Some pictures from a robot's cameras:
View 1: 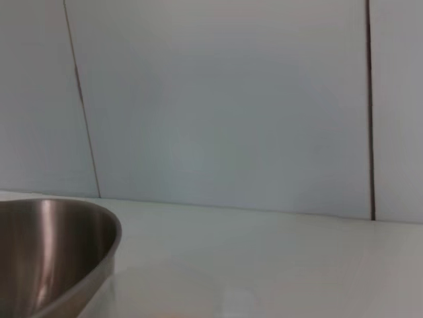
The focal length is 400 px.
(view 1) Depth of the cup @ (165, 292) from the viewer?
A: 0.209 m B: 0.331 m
B
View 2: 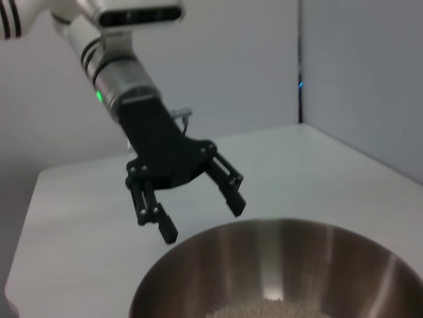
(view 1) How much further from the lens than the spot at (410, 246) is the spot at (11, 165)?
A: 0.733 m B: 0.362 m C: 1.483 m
B
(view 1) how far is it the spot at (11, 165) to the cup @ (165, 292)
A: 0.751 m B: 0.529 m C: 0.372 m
B
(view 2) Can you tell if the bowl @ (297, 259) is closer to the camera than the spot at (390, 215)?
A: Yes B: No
A
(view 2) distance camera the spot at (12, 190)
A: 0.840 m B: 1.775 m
A
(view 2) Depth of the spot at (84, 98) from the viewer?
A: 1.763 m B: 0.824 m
B
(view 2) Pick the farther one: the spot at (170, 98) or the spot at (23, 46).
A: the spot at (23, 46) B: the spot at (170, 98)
B
